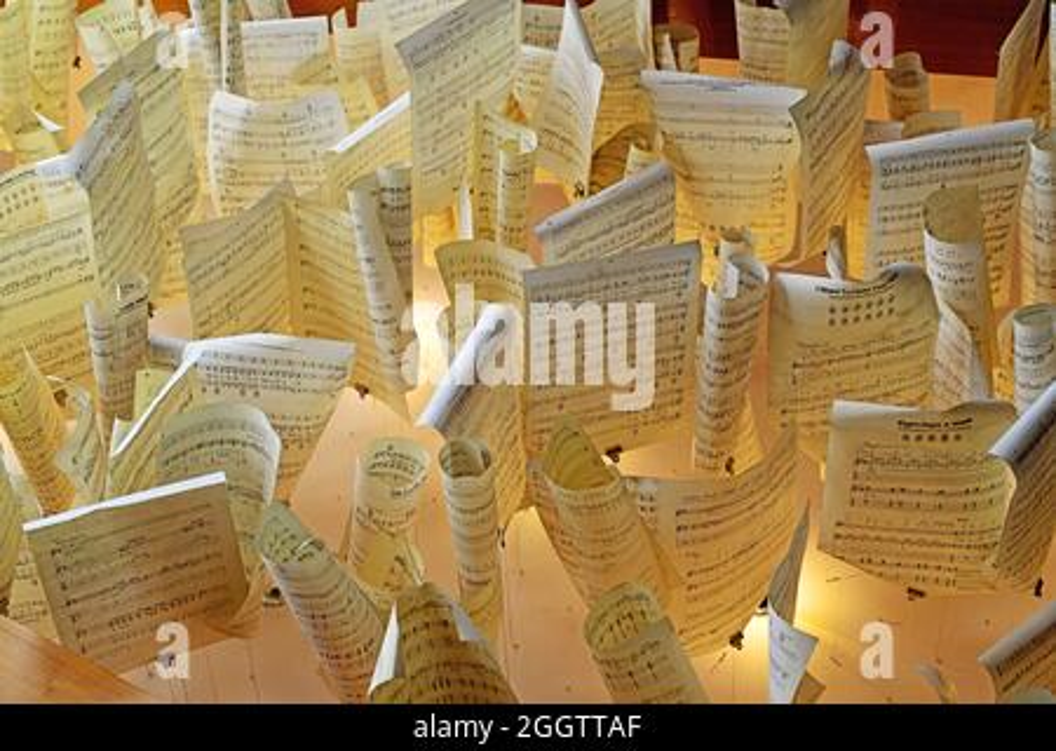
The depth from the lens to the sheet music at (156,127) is 3.29 meters.
